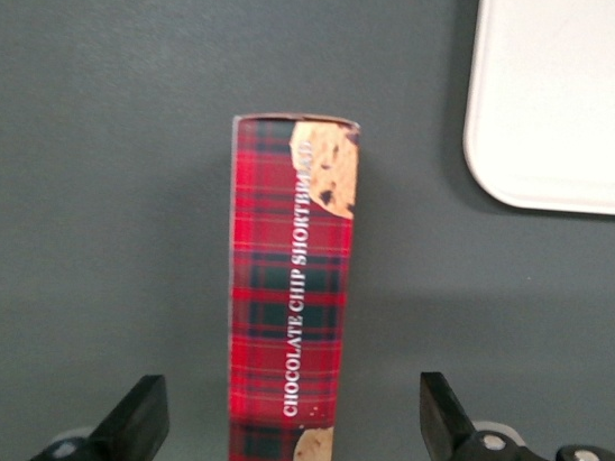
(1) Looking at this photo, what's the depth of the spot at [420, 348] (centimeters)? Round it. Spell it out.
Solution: Twenty-four centimetres
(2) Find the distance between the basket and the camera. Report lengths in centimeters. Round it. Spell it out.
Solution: Not in this picture
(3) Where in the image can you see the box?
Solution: [293, 310]
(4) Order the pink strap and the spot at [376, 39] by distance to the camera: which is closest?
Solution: Pink strap not found
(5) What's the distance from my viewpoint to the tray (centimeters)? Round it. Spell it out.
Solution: Twenty-two centimetres
